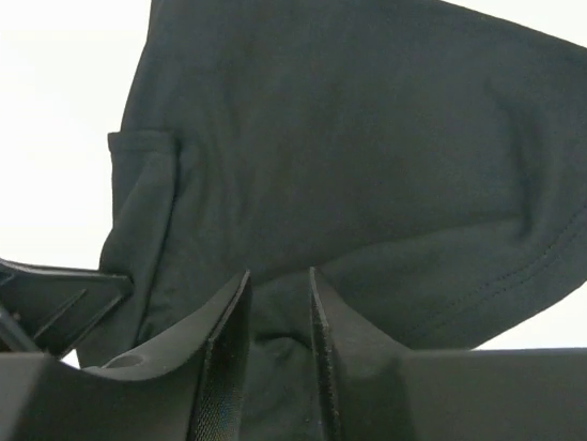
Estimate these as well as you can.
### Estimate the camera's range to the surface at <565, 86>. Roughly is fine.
about 0.19m

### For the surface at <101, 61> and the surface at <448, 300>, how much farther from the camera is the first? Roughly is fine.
about 0.17m

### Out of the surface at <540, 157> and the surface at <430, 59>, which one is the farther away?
the surface at <430, 59>

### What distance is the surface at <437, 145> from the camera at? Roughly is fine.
about 0.22m

